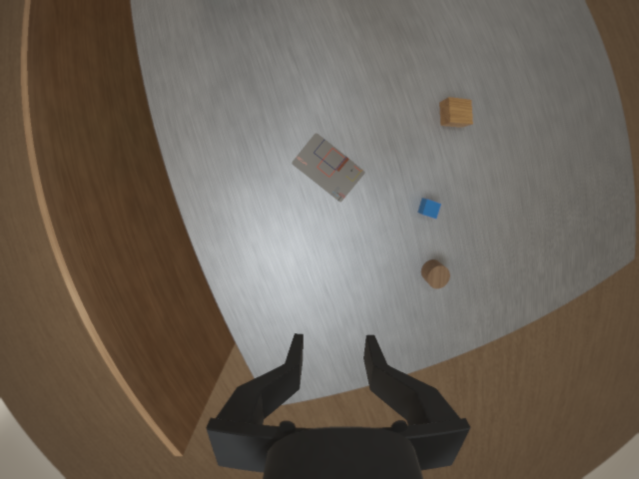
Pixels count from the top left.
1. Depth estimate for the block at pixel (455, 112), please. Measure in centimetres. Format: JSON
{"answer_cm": 33.5}
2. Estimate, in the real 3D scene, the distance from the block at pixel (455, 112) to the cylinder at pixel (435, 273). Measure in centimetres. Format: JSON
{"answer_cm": 22.2}
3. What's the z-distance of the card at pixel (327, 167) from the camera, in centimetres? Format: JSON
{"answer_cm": 38.7}
